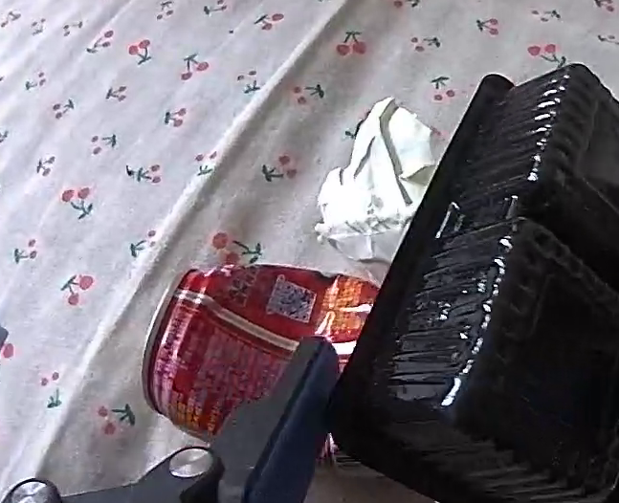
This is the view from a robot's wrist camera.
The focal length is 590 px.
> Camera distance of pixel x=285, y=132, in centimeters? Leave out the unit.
24.0
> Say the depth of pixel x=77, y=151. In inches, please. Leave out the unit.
10.0
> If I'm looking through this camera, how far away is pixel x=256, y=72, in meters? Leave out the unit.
0.256
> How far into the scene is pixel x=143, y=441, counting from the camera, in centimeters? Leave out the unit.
19.2
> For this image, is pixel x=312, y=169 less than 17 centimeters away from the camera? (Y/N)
N
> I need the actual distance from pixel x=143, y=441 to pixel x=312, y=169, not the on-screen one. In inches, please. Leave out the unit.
4.8
